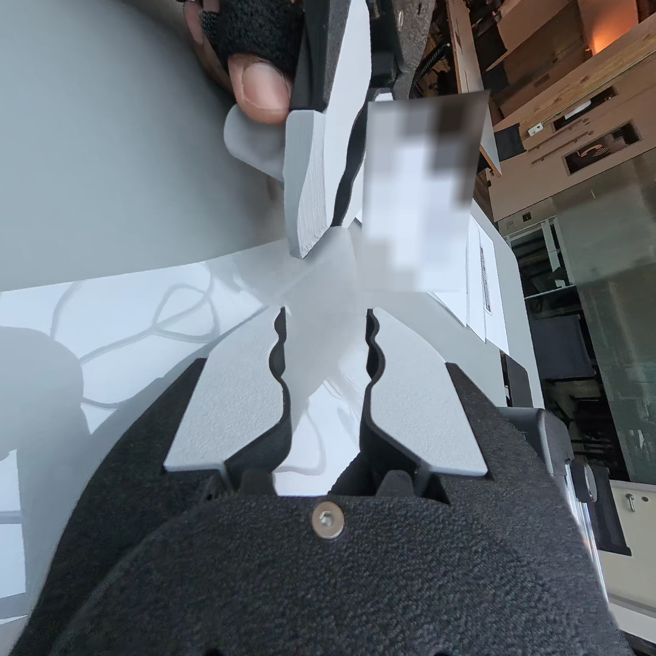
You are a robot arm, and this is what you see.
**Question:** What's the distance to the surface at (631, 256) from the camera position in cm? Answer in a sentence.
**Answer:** The camera sees the surface at (631, 256) at a depth of 332.0 cm.

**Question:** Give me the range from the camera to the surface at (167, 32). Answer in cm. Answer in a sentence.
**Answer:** The picture puts the surface at (167, 32) at a depth of 15.2 cm.

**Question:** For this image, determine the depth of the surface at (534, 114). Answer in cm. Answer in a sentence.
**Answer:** The distance from the camera to the surface at (534, 114) is 317.0 cm.

